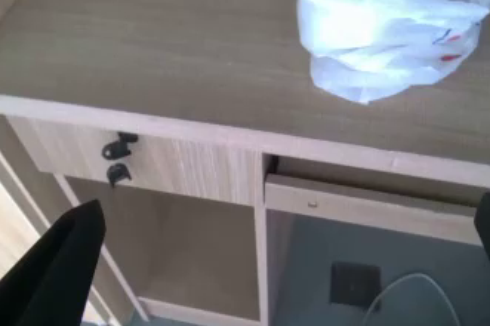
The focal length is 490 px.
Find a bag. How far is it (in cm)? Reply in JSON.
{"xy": [388, 37], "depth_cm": 40.7}
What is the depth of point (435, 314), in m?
1.06
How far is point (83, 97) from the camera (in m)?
0.46
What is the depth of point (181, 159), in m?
0.52
